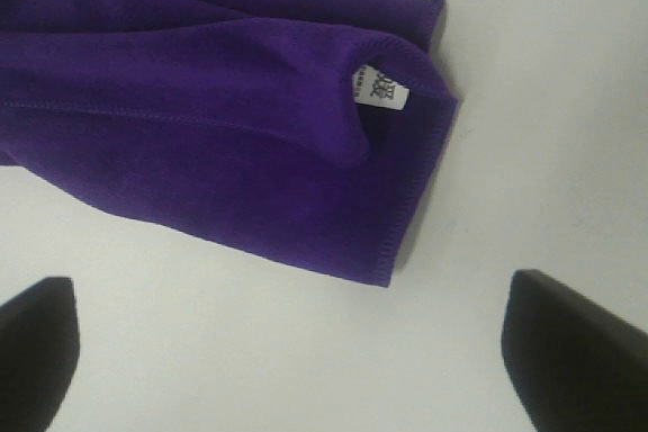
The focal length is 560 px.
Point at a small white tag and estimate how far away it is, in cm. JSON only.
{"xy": [379, 88], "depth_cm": 25.3}
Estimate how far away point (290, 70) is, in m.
0.249
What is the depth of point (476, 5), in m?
0.242
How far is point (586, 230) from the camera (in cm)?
24.0
